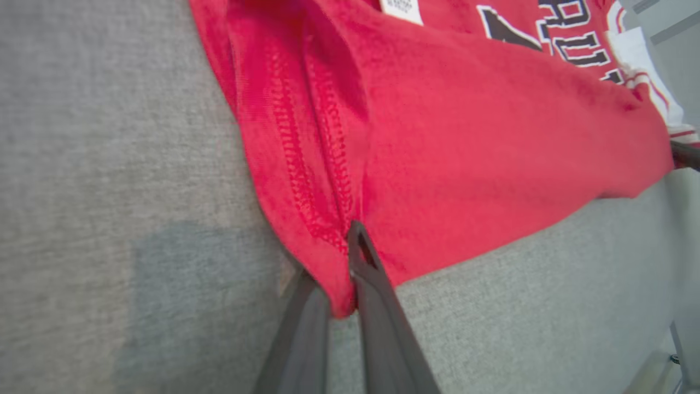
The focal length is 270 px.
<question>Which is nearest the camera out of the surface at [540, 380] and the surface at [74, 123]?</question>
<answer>The surface at [74, 123]</answer>
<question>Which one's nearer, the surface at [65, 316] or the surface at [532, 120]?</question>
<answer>The surface at [65, 316]</answer>
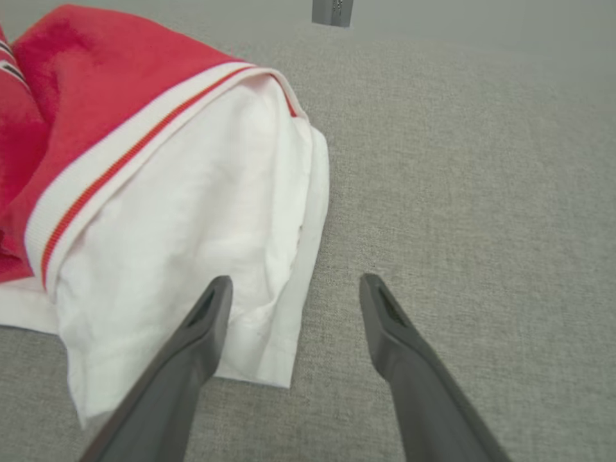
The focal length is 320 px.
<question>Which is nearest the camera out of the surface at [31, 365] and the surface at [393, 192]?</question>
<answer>The surface at [31, 365]</answer>
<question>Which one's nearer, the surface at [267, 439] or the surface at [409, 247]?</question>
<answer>The surface at [267, 439]</answer>
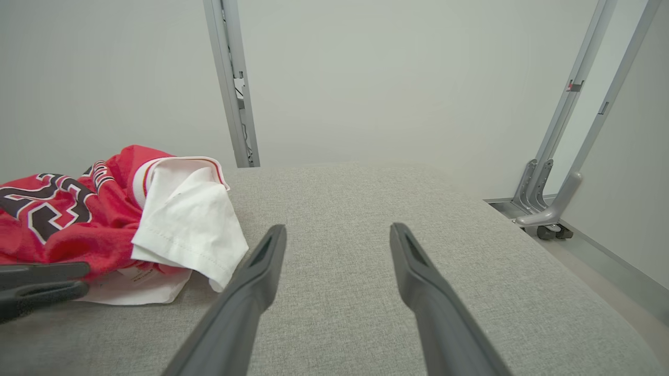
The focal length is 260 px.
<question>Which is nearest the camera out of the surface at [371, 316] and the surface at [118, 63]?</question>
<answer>The surface at [371, 316]</answer>
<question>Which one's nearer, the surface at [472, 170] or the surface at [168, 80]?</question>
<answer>The surface at [168, 80]</answer>
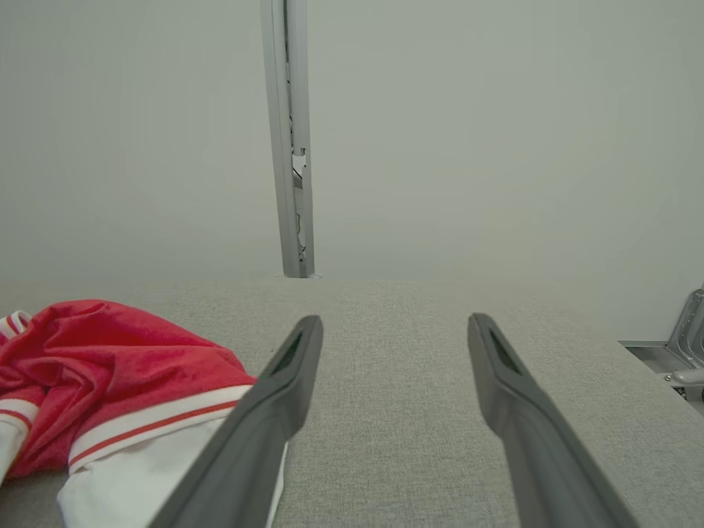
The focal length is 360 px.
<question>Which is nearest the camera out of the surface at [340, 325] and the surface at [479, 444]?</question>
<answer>The surface at [479, 444]</answer>
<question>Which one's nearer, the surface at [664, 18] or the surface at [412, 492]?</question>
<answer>The surface at [412, 492]</answer>
